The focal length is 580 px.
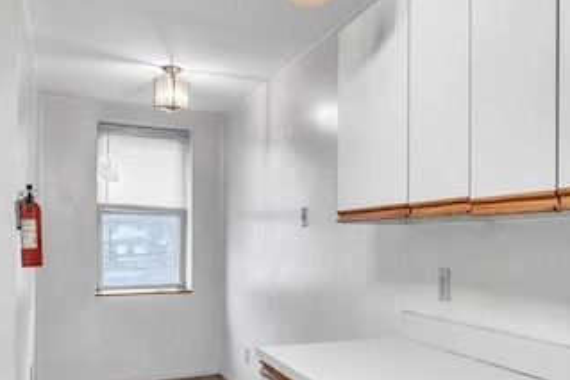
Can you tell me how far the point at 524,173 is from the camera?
1381 mm

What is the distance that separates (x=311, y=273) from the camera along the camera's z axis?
11.5 feet

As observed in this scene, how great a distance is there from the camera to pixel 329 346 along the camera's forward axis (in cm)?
218

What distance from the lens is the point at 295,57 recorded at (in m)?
3.86

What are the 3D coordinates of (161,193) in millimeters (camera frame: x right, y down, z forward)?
(-1077, 59, 5609)

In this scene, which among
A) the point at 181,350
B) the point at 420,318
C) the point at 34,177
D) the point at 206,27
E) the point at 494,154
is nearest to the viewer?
the point at 494,154

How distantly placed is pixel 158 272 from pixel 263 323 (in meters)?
1.60

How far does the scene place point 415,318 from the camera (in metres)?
2.30

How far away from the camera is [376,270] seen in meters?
2.73

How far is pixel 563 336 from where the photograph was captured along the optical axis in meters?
1.55

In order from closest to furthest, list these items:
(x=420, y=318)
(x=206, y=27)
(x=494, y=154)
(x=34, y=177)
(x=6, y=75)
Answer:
(x=494, y=154) < (x=420, y=318) < (x=6, y=75) < (x=206, y=27) < (x=34, y=177)

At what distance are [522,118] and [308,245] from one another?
2.29m

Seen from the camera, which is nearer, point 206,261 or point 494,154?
point 494,154

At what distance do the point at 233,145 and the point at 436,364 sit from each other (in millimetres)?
3754

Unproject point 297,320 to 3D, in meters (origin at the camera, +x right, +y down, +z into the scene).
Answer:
(0.09, 0.84, 3.69)

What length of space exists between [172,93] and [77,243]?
195cm

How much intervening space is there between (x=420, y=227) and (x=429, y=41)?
32.4 inches

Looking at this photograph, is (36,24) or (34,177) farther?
(34,177)

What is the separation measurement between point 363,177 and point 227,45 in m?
1.81

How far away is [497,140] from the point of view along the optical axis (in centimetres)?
149

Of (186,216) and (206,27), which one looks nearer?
(206,27)

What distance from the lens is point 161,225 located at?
560 cm

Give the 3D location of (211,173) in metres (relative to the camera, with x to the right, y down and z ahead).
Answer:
(-0.64, -0.13, 5.65)
